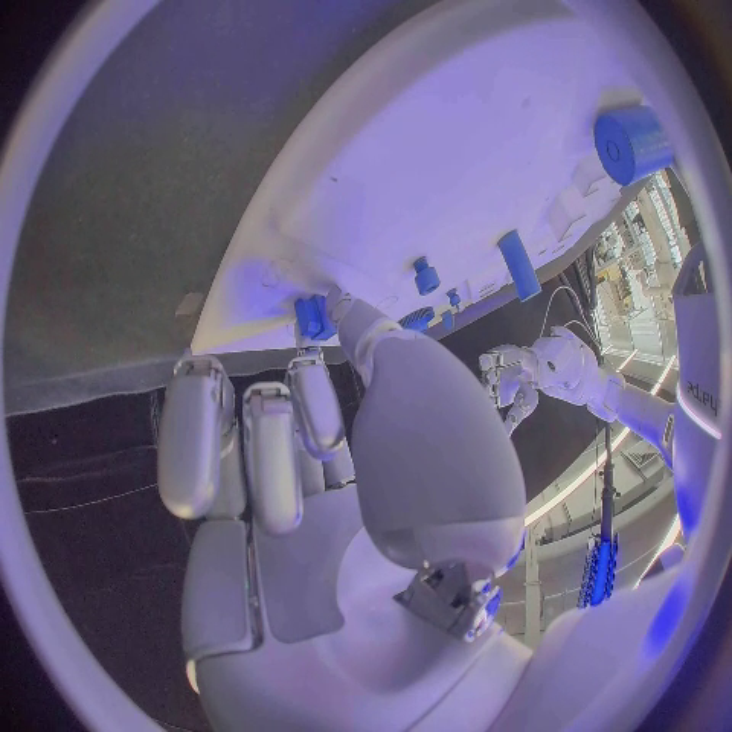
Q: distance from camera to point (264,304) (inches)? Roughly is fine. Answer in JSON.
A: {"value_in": 4}
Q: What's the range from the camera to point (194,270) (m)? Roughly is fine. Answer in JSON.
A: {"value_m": 0.07}
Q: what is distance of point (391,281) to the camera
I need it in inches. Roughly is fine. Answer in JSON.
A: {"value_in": 5}
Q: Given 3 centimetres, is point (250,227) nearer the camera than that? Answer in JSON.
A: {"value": false}
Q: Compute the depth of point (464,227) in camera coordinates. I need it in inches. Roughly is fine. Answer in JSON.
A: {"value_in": 4}
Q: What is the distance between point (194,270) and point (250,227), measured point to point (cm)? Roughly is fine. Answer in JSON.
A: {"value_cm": 4}
